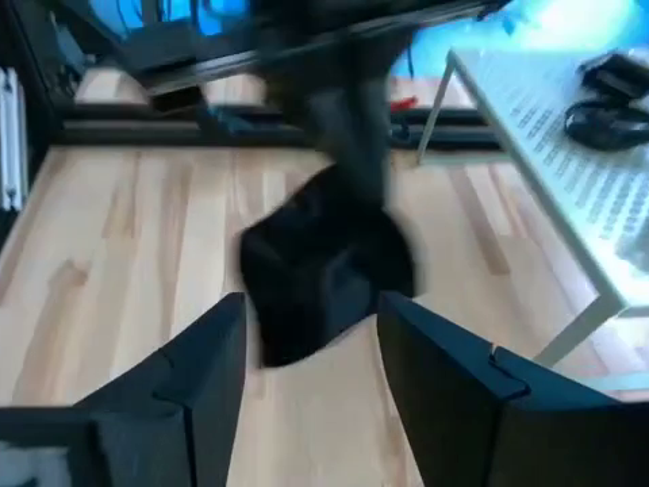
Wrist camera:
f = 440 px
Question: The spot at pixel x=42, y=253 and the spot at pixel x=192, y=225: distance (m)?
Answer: Approximately 0.157 metres.

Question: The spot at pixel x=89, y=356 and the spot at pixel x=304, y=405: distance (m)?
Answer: Approximately 0.193 metres.

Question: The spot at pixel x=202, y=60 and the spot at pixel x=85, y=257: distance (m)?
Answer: Approximately 0.337 metres.

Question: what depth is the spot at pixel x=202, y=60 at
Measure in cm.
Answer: Approximately 17.2 centimetres.

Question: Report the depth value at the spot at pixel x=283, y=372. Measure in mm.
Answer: Approximately 384 millimetres.

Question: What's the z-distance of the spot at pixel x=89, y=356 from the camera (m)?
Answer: Approximately 0.368 metres.

